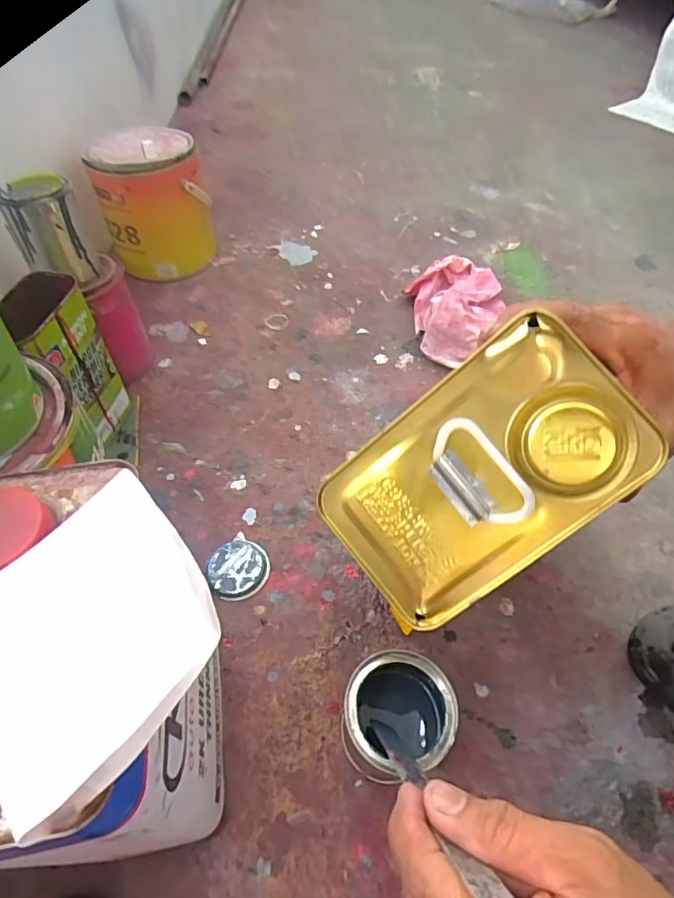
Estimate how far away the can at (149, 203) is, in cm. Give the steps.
Edge pixels: (129, 128), (184, 278)
Actual size ≈ 24.8 cm
Size in pixels = √((184 − 129)² + (278 − 128)²) = 160 px
Focal length ≈ 500 px
Depth = focal length × actual size / size in pixels = 500 × 24.8 / 160 = 77.5 cm
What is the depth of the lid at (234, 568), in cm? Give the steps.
Edge pixels: (238, 537), (238, 601)
Actual size ≈ 6.3 cm
Size in pixels = 601 − 537 = 64 px
Depth = focal length × actual size / size in pixels = 500 × 6.3 / 64 = 49.2 cm
